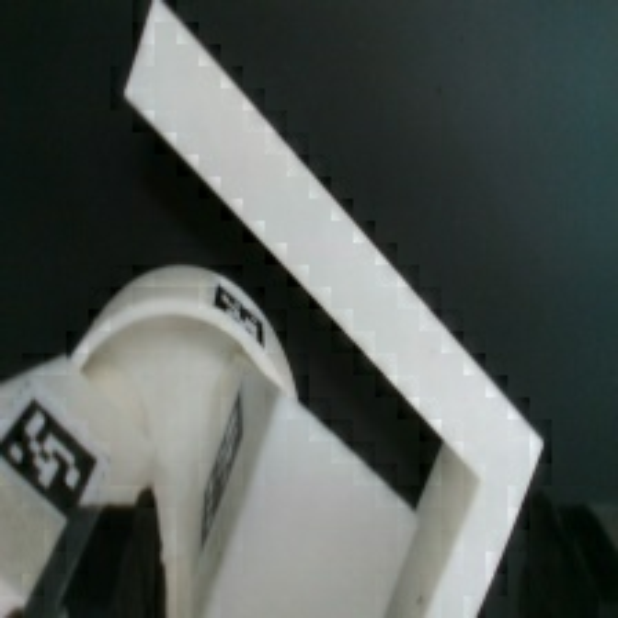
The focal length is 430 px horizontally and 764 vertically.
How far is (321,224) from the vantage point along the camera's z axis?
0.149 m

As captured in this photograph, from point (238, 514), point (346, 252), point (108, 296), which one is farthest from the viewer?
point (108, 296)

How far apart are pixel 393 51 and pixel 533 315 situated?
9.4 centimetres

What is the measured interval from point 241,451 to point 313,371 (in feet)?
0.293

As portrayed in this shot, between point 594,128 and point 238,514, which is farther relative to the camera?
point 594,128

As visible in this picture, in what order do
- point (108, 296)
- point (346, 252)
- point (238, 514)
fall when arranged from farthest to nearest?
point (108, 296) → point (346, 252) → point (238, 514)

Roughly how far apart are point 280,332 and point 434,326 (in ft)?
0.207

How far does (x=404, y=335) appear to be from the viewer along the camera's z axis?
0.159 metres

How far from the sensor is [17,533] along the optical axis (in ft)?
0.307

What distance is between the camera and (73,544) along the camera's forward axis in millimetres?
69

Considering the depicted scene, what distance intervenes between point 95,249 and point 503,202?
169 millimetres

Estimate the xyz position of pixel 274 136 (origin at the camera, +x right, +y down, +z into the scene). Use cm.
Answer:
(-1.3, -3.1, 14.3)

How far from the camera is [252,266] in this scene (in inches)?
7.02

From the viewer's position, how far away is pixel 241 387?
123 mm

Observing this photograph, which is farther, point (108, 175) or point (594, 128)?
point (594, 128)

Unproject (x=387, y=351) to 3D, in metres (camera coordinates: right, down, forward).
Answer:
(0.027, 0.010, 0.159)

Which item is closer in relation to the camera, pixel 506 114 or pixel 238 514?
pixel 238 514

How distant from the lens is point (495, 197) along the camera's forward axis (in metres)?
0.189

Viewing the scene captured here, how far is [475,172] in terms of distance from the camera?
18.6cm

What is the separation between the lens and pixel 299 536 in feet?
0.290

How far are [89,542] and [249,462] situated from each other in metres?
0.031

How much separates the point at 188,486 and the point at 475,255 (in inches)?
5.27

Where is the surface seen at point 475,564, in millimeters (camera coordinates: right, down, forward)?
(66, 59, 177)
